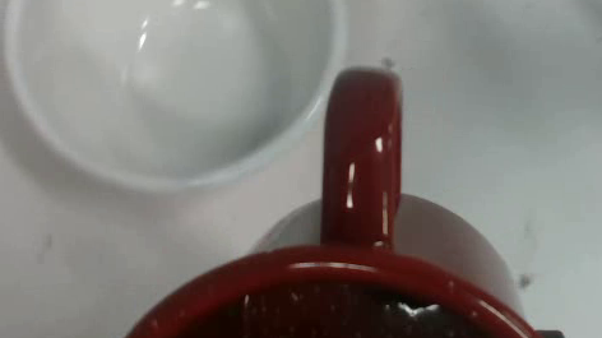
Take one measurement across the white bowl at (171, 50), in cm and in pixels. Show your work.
Physical size: about 14.3 cm
Opposite edges: (4, 60), (341, 60)
Size in the image = 341 - 4 = 337 px
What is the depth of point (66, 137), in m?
0.339
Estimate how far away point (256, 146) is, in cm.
37.0
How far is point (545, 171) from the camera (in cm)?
38.3
